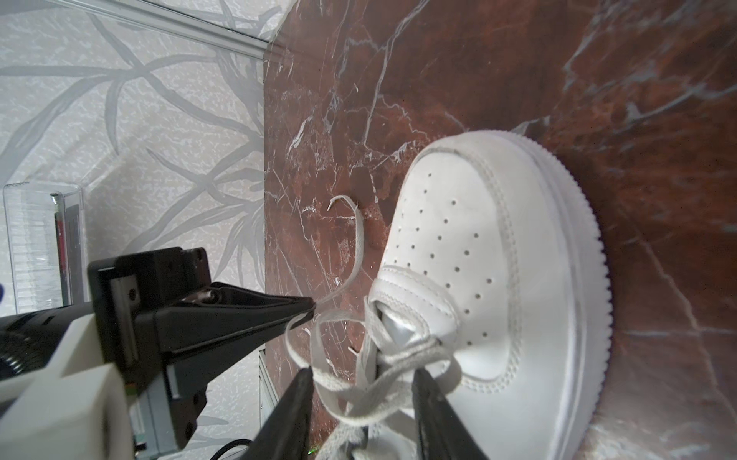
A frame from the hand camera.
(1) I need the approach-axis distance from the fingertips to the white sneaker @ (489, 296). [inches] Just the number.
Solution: 0.7
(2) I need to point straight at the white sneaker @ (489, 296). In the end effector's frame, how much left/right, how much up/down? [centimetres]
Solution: right 5.2, up 2.1
